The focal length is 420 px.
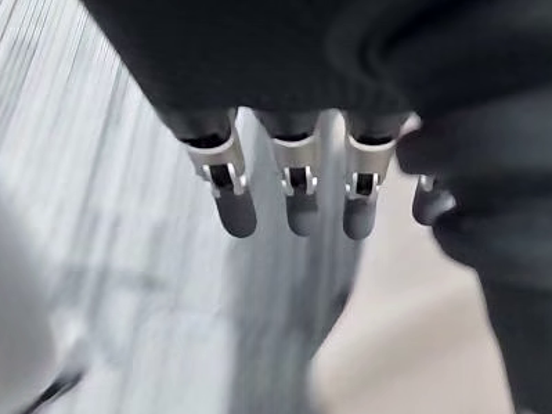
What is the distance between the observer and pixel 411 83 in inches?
2.50

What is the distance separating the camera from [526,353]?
0.06 metres

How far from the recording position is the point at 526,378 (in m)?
0.06

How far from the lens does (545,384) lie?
60 mm

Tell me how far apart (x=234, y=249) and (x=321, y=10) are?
50.5cm

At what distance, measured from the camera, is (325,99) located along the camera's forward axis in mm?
90

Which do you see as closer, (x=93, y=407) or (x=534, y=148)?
(x=534, y=148)

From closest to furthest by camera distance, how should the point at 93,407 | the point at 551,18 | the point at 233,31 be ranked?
the point at 551,18 < the point at 233,31 < the point at 93,407

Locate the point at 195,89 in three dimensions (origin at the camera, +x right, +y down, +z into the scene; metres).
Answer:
(-0.016, -0.024, 0.093)

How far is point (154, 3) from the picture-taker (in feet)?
0.24

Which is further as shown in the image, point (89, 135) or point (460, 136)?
point (89, 135)

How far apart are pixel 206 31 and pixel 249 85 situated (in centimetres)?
1.5

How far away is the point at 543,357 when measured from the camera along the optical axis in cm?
5.9

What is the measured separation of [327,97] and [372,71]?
19 mm

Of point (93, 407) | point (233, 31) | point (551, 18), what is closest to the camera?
point (551, 18)

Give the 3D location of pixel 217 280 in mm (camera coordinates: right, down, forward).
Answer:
(-73, 95, 537)

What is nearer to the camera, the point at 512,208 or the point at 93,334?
the point at 512,208

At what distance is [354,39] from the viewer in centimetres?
6.7

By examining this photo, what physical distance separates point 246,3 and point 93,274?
48.6 centimetres

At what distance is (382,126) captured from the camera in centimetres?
12.9

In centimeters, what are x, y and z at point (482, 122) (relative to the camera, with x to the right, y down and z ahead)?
(2.7, -1.1, 5.5)

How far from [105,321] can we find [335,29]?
0.48m

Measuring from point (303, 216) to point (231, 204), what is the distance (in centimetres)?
3.9
